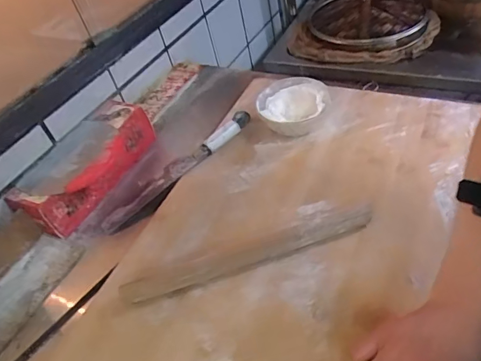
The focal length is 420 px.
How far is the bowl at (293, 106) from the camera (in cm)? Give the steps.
Edges: (255, 103), (330, 103)
Actual span ≈ 12.2 cm
Span in pixels = 330 − 255 = 75 px
Distance = focal length × actual span / span in pixels = 420 × 12.2 / 75 = 68.3 cm
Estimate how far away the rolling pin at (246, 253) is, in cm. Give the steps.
Edges: (120, 296), (372, 211)
Actual span ≈ 32.9 cm
Span in pixels = √((372 − 120)² + (296 − 211)²) = 266 px
Distance = focal length × actual span / span in pixels = 420 × 32.9 / 266 = 51.9 cm
